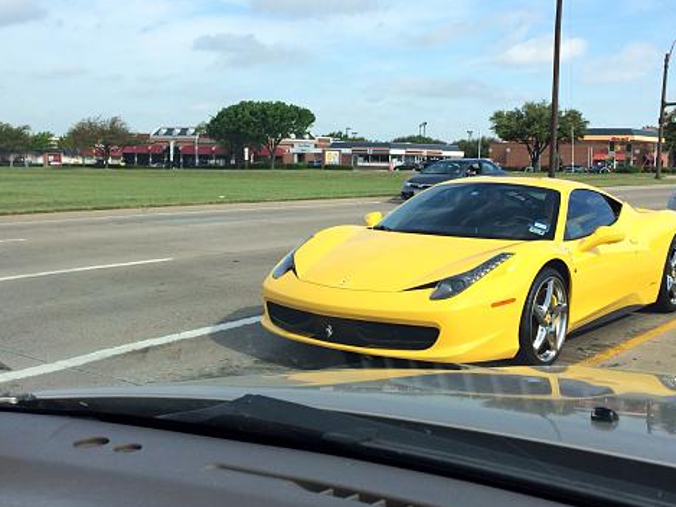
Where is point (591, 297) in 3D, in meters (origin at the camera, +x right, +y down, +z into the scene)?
(1.99, 0.35, 6.29)

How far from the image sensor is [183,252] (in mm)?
12292

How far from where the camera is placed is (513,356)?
5.30 metres

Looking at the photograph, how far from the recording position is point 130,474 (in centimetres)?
224

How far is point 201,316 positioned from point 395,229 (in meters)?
2.14

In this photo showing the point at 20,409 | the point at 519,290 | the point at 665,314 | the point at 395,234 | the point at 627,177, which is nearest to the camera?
the point at 20,409

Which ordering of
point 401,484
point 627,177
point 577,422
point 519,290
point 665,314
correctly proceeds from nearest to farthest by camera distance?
point 401,484 < point 577,422 < point 519,290 < point 665,314 < point 627,177

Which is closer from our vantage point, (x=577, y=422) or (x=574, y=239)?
(x=577, y=422)

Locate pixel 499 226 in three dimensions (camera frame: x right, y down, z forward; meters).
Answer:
(1.24, -0.21, 6.17)

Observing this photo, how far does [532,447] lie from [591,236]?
4.36 m

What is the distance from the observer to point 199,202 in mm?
25391

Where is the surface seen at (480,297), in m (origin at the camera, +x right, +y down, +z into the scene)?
(0.90, 0.28, 5.07)

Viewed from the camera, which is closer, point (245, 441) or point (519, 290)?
point (245, 441)

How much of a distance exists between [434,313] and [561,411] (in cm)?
231

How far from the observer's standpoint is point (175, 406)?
2.74 m

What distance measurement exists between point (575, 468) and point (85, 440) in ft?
4.86

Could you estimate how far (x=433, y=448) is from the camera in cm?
221

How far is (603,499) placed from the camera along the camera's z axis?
1910mm

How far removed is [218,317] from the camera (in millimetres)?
7412

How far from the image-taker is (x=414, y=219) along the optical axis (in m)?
6.58

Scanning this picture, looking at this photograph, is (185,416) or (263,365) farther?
(263,365)

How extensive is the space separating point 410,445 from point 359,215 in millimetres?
18186

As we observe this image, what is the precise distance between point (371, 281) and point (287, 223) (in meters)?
12.4
